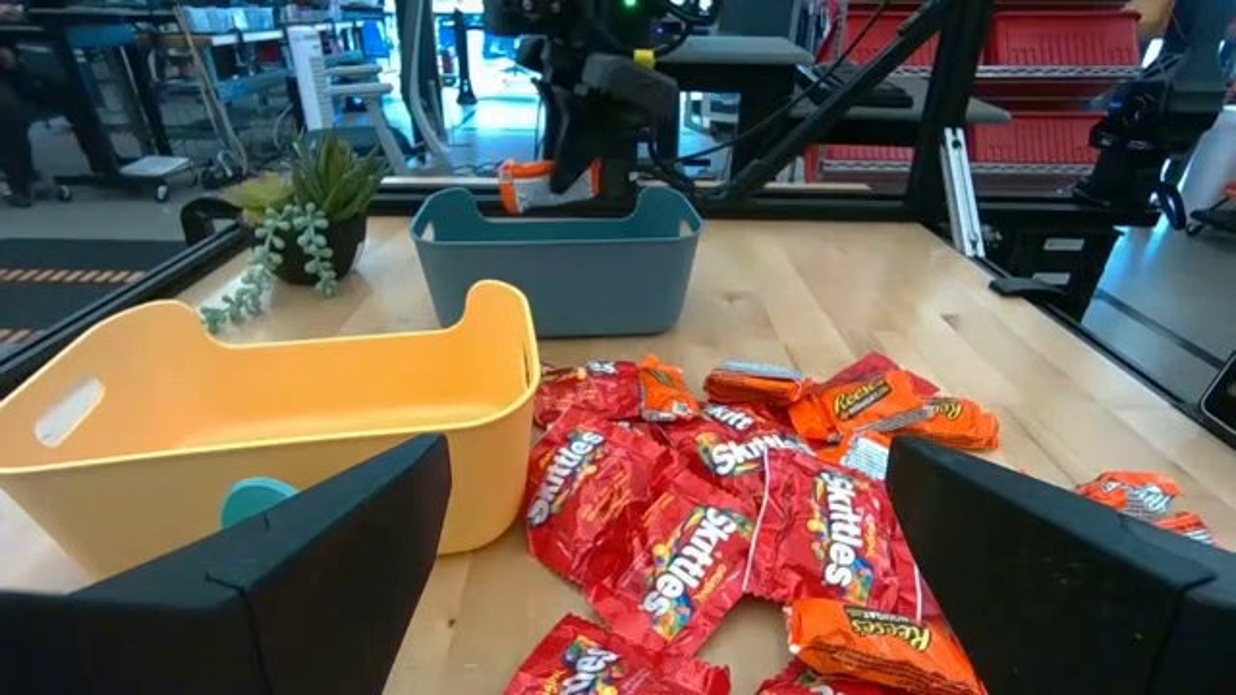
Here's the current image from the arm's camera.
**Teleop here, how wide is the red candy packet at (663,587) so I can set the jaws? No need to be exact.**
around 6cm

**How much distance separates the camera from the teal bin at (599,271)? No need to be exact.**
around 42cm

